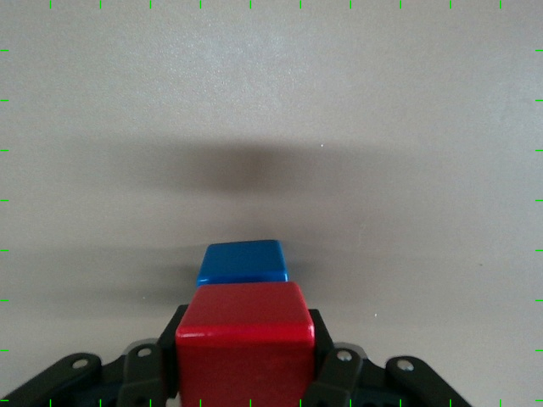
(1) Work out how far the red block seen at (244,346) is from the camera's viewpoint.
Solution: I'd estimate 12.2 cm.
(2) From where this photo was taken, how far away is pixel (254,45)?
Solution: About 19.0 cm.
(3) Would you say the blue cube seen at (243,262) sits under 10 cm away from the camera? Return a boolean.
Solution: false
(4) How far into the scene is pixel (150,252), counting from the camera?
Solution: 21.9 cm.
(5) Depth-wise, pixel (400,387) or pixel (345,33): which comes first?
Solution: Pixel (400,387) is nearer.
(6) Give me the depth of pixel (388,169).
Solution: I'd estimate 21.5 cm.
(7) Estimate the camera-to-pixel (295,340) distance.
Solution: I'd say 12.1 cm.
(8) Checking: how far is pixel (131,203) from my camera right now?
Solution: Estimated at 20.9 cm.
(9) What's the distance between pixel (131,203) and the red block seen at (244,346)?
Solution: I'd say 13.0 cm.
